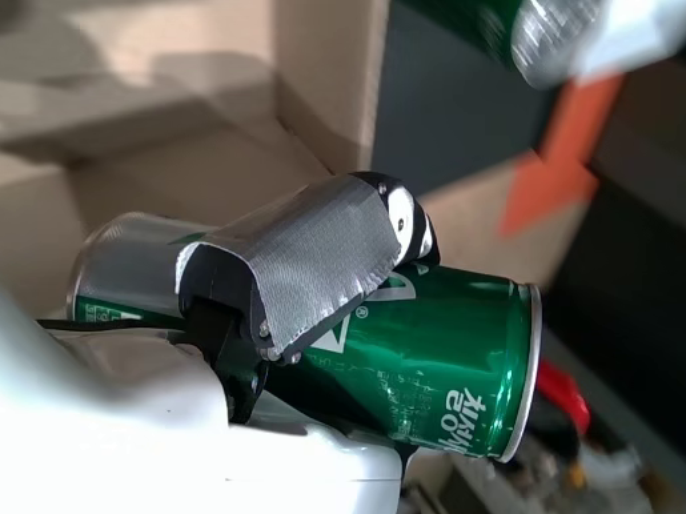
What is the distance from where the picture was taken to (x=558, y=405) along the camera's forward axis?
117.9 cm

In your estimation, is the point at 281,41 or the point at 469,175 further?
the point at 469,175

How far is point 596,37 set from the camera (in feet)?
0.747

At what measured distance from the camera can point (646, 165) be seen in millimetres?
2119

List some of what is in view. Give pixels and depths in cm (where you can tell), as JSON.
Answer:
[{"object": "box", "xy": [175, 77], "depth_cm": 26.8}, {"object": "held can", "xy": [442, 345]}]

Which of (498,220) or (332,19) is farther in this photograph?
(498,220)

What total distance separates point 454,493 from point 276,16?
459.0cm

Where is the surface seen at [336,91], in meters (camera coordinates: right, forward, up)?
(-0.003, 0.232, 0.073)

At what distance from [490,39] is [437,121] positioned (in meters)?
0.183

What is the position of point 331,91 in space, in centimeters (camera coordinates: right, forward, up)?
(-0.5, 23.6, 7.4)

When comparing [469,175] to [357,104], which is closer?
[357,104]

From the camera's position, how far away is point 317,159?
275 mm

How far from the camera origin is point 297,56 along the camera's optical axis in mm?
253

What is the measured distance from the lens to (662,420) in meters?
2.617

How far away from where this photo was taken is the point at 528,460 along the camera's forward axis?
1168 mm

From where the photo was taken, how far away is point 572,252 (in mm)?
2796

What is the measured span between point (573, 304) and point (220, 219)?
3.032 meters

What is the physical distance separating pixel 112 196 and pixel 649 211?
2.420 m
